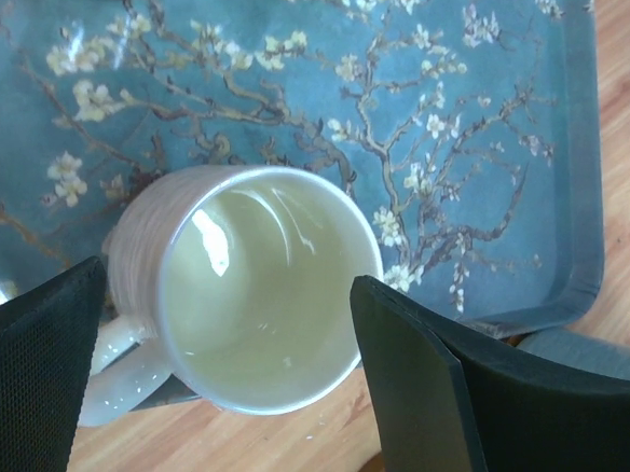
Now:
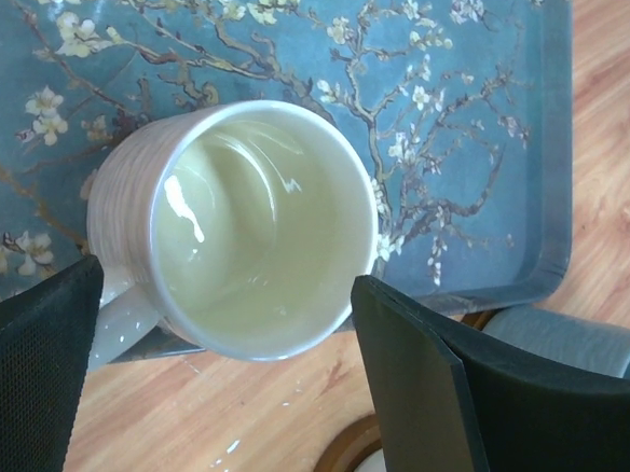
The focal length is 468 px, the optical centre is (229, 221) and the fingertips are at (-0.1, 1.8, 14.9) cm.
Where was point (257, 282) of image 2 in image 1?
[266, 330]
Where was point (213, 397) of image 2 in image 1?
[237, 433]
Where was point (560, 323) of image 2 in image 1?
[591, 349]
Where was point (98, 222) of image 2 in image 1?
[117, 277]
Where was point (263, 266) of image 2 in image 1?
[273, 314]
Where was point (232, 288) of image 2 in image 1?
[241, 337]
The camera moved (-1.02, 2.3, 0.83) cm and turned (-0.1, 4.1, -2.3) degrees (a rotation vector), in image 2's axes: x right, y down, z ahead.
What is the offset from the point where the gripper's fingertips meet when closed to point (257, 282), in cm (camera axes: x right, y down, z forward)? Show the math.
Same point in image 1: (266, 330)
Lens distortion: small
Corrected for the turn = (266, 330) rotated by (0.1, -4.1, 2.3) degrees = (228, 330)
Disparity in y = 330 - 282 = 48 px
Pixels from centre = 330 - 221 = 109 px
Depth = (focal length * move down - pixels from centre * move ahead) / disparity = (468 * 2.3 - 109 * 0.83) / 48 = (1076.4 - 90.47) / 48 = 985.93 / 48 = 20.5 cm
Right of the camera = (x - centre x) * depth / focal length = (257 - 229) * 20.5 / 468 = 1.2 cm
Down from the camera = (y - centre y) * depth / focal length = (282 - 221) * 20.5 / 468 = 2.7 cm
From the fingertips = (right, down, depth) - fingertips = (1.2, 2.7, 20.5) - (-0.1, 1.8, 14.9) = (1.3, 0.9, 5.6) cm
Between the fingers? no
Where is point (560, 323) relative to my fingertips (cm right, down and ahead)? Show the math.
Same point in image 1: (591, 349)
Lens distortion: small
Corrected for the turn = (591, 349) rotated by (0.1, -4.1, 2.3) degrees = (535, 355)
Disparity in y = 355 - 323 = 32 px
Pixels from centre = 355 - 221 = 134 px
Depth = (focal length * move down - pixels from centre * move ahead) / disparity = (468 * 2.3 - 134 * 0.83) / 32 = (1076.4 - 111.22) / 32 = 965.18 / 32 = 30.2 cm
Right of the camera ~ 21.7 cm
Down from the camera ~ 6.7 cm
From the fingertips = (right, down, depth) - fingertips = (21.7, 6.7, 30.2) - (-0.1, 1.8, 14.9) = (21.8, 4.9, 15.3) cm
Between the fingers? no
